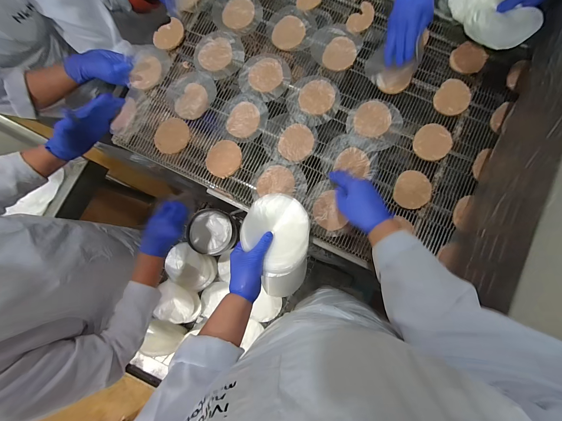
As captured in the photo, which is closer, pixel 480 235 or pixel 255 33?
pixel 480 235

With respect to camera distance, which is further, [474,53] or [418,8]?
[474,53]

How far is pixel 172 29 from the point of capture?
618 mm

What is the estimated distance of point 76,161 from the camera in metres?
0.80

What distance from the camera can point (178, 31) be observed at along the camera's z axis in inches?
24.31

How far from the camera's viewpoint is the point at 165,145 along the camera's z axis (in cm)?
57.7

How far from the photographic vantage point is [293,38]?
0.60 meters

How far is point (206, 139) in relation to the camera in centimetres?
59.0

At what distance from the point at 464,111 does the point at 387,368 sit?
0.60 m

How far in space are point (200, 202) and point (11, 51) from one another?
563 mm

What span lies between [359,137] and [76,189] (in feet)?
2.93

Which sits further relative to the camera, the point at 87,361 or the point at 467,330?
the point at 87,361

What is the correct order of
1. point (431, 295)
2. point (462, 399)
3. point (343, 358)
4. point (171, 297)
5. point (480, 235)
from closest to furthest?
1. point (462, 399)
2. point (343, 358)
3. point (431, 295)
4. point (480, 235)
5. point (171, 297)

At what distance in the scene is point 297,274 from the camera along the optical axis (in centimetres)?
48.4

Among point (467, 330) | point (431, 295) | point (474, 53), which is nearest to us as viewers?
point (467, 330)

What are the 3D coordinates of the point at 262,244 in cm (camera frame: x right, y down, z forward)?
(-3.5, 6.4, 46.8)

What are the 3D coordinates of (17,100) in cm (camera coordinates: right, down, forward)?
(-61.7, -25.6, 58.2)

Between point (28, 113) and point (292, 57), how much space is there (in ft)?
2.17

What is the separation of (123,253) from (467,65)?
0.98 meters

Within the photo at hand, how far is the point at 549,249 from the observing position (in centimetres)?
31.7

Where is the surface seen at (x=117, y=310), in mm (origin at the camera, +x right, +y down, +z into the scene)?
(-371, 226, 562)

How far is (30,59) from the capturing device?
0.62 meters

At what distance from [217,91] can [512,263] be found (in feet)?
2.12
